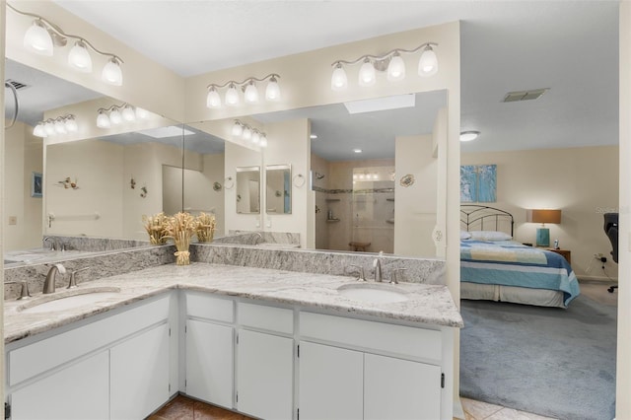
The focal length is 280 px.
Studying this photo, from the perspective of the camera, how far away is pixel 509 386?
214cm

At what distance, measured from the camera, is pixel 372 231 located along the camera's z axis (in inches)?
81.7

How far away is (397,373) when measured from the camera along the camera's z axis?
1.38 metres

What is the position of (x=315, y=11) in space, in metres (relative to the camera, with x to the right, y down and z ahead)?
(0.00, -1.25, 1.77)

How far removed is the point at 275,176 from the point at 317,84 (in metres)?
0.80

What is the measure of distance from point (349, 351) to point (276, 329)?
1.41 feet

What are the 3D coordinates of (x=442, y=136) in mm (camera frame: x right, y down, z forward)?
(841, -487, 1871)

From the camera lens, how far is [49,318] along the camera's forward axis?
4.00ft

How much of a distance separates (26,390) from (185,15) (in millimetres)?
2131

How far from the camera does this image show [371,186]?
2074mm

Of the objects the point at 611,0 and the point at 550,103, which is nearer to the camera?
the point at 611,0

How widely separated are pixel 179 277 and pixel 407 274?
1574 mm

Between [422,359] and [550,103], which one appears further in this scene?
[550,103]

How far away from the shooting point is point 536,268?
379 centimetres

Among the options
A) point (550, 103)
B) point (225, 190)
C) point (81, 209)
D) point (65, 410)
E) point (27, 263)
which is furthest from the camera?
point (550, 103)

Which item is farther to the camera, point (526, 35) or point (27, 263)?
point (526, 35)

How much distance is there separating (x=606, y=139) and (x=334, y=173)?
5.52 metres

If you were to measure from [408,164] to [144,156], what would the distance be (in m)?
2.13

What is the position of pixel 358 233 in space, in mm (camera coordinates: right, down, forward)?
(320, 173, 2102)

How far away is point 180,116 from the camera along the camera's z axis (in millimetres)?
2645

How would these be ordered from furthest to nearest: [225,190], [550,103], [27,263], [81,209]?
1. [550,103]
2. [225,190]
3. [81,209]
4. [27,263]

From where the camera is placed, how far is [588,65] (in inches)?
92.7

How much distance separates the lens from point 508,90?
9.27 ft
